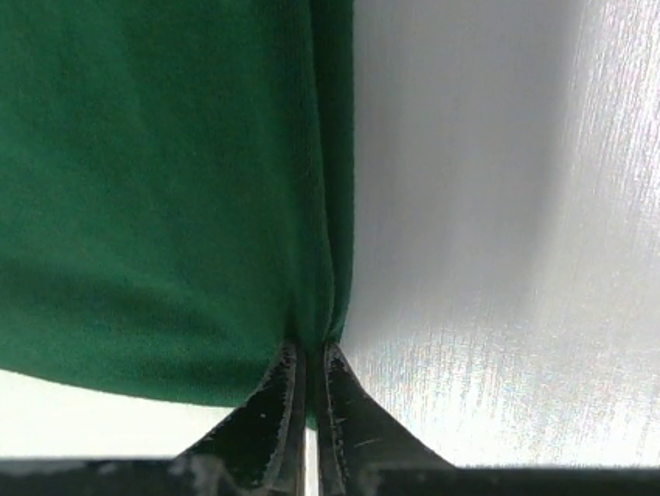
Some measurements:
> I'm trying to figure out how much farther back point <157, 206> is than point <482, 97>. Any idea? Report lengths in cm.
2.9
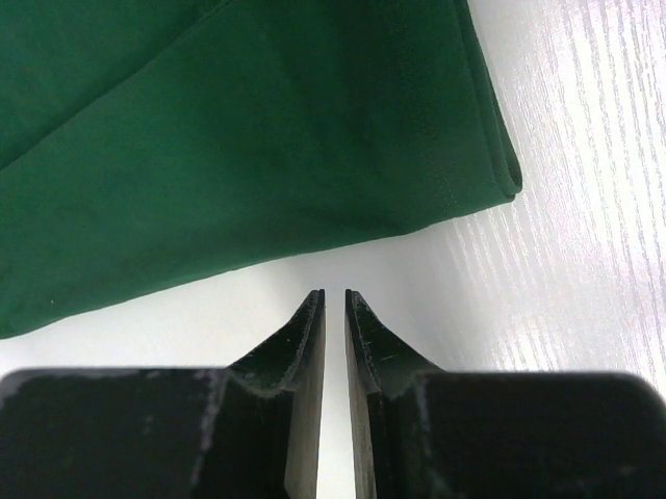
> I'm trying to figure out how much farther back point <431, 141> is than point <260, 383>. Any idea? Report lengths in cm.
8.3
